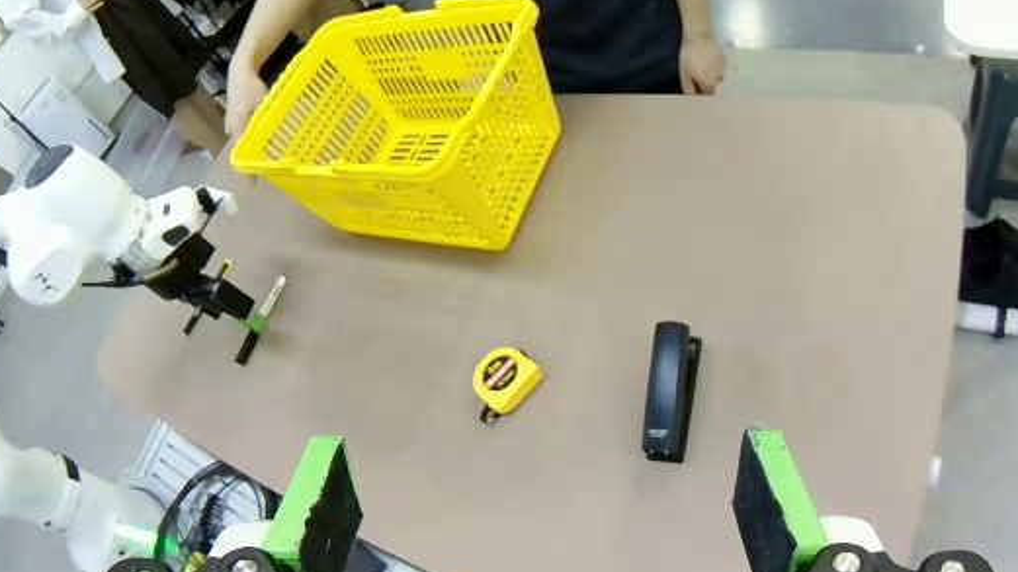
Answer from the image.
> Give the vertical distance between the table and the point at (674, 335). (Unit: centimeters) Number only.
5.3
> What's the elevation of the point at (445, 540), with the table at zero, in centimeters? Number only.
0.0
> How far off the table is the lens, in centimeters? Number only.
58.5
